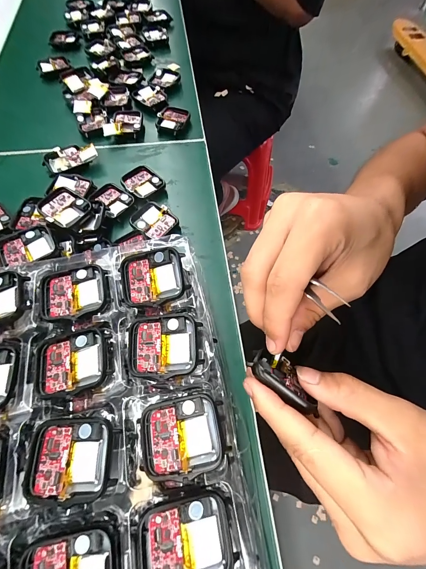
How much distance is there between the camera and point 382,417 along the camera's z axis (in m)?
0.14

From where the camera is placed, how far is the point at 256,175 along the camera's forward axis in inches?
38.16

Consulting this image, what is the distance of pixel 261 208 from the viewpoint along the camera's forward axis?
1.14 m

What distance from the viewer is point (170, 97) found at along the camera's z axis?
1.188 ft

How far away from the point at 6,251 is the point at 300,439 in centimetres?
25.3

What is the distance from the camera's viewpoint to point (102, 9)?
18.10 inches

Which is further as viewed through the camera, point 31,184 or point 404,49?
point 404,49

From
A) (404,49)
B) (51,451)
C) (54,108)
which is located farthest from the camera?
(404,49)

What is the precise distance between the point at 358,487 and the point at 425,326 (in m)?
0.26

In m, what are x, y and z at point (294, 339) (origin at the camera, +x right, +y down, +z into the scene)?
(0.051, 0.034, 0.165)

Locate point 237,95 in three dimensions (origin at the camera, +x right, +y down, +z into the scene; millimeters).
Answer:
(62, -470, 651)

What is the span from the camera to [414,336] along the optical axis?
0.31 metres

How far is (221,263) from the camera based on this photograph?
0.26 meters

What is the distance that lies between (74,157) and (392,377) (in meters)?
0.45

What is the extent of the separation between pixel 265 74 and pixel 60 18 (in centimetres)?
45.5

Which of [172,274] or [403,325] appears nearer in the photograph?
[172,274]

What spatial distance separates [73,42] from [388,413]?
0.61 m

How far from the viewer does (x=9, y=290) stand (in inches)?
7.00

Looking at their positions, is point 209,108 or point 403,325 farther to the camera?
point 209,108

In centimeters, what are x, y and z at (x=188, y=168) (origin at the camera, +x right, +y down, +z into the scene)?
(-2.9, -13.8, 31.1)

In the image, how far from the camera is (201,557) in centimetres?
12.6

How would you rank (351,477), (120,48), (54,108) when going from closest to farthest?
(351,477) < (54,108) < (120,48)

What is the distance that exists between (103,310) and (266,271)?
11.3cm
